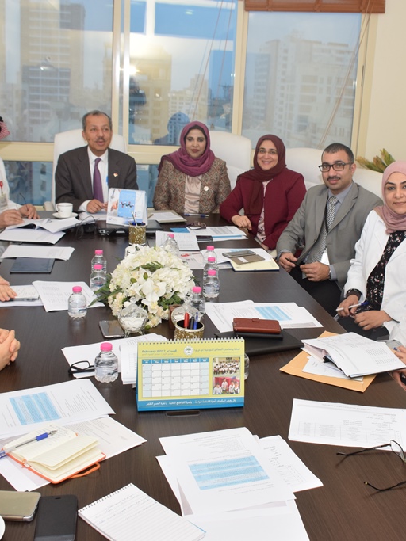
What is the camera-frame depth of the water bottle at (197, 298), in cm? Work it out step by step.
Edge pixels: (200, 286), (200, 313)
Actual size parallel to the image plane ≈ 9.7 cm
Apparent size = 313 - 286 = 27 px
Focal length ≈ 610 px
Distance from the camera = focal length × actual size / apparent size = 610 × 9.7 / 27 = 219.1 cm
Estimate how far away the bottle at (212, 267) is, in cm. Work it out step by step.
Edge pixels: (215, 256), (205, 282)
Actual size parallel to the image plane ≈ 11.7 cm
Apparent size = √((215 - 205)² + (282 - 256)²) = 28 px
Distance from the camera = focal length × actual size / apparent size = 610 × 11.7 / 28 = 254.9 cm
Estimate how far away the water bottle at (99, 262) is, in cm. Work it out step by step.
Edge pixels: (99, 249), (99, 270)
Actual size parallel to the image plane ≈ 8.9 cm
Apparent size = 270 - 249 = 21 px
Distance from the camera = focal length × actual size / apparent size = 610 × 8.9 / 21 = 258.5 cm
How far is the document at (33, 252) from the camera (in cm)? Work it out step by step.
Edge pixels: (4, 251), (72, 253)
Actual size parallel to the image plane ≈ 31.8 cm
Apparent size = √((72 - 4)² + (253 - 251)²) = 68 px
Distance from the camera = focal length × actual size / apparent size = 610 × 31.8 / 68 = 285.3 cm
